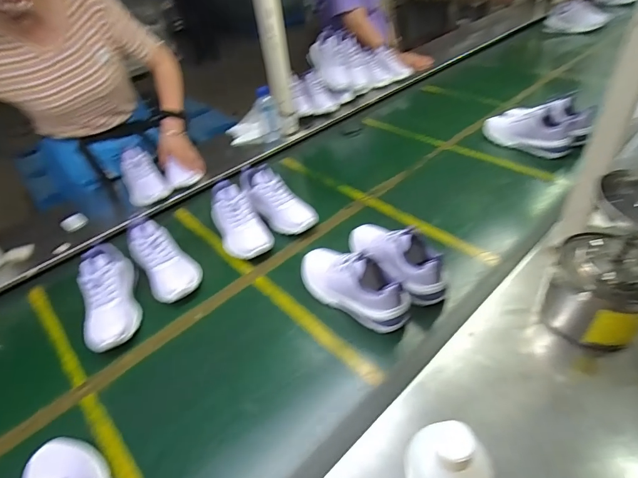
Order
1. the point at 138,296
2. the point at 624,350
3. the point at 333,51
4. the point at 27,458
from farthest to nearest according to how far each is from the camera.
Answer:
the point at 333,51, the point at 138,296, the point at 624,350, the point at 27,458

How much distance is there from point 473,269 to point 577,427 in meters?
0.34

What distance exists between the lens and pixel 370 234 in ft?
2.63

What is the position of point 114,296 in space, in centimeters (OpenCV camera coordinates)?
(-38.7, 10.9, 72.8)

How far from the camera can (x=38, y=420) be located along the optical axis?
1.996 ft

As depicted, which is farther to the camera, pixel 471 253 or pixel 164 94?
pixel 164 94

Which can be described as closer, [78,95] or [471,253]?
[471,253]

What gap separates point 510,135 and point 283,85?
67.4cm

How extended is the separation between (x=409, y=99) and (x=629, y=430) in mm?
1406

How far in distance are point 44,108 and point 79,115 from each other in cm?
7.6

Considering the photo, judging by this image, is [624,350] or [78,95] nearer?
[624,350]

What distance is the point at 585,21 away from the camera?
1.80 meters

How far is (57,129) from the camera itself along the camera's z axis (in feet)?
3.44

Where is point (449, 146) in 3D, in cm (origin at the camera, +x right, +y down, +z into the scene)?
(39.7, -28.0, 116.2)

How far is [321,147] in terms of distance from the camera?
138.0cm

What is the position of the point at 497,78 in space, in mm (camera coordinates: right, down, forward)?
(1066, -959, 2289)

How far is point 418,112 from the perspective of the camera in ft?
5.45

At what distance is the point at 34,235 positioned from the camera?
3.035ft

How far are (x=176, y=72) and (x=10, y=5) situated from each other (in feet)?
1.23

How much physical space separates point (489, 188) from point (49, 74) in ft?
3.73

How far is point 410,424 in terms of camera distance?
50.5 cm

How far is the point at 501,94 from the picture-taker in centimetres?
231.8

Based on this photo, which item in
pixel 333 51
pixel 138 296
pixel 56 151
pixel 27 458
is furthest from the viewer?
pixel 333 51
